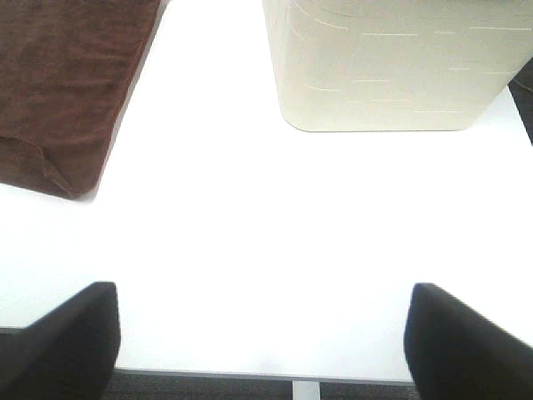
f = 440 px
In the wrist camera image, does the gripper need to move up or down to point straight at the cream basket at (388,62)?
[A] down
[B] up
[B]
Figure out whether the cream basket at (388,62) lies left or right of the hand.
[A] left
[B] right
[B]
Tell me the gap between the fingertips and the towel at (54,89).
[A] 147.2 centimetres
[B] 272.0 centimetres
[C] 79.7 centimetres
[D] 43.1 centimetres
[D]
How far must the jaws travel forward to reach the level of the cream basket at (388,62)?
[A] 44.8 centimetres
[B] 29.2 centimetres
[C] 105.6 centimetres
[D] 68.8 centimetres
[B]
